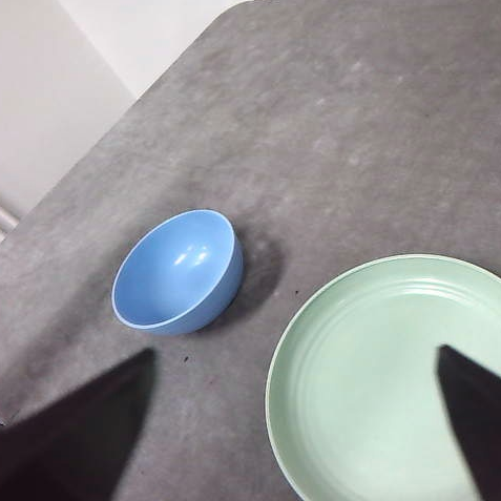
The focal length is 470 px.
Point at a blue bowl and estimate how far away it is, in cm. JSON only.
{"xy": [179, 277], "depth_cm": 50.2}
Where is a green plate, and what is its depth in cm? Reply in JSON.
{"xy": [358, 428], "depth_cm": 33.4}
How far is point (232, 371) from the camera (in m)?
0.411
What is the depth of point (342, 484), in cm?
31.7
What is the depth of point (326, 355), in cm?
37.3
